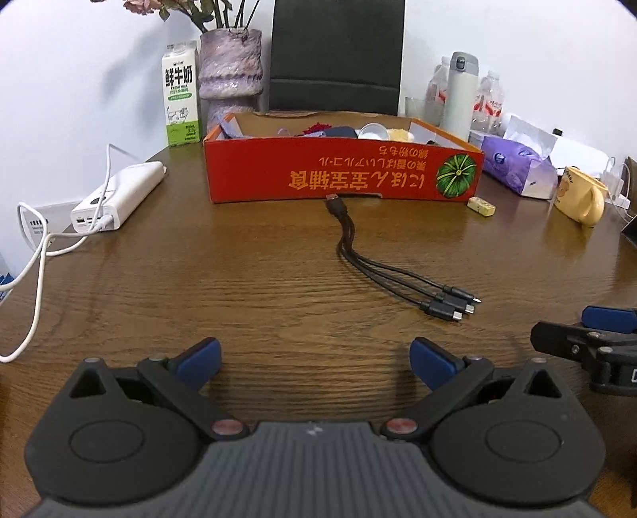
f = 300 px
In the actual world, the box @ (x=342, y=175) is how far from the point at (x=168, y=387)? No need to be exact. Say it as you would aloud.
twenty-seven centimetres

In the actual world, the point at (x=411, y=75) is how far from the point at (x=122, y=377)? No need to be exact. Say it as you would aloud.
seventy-four centimetres

In the actual world, the point at (x=424, y=267) is how far from the point at (x=567, y=271)? No need to be exact. Say it as you would aloud.
eighteen centimetres

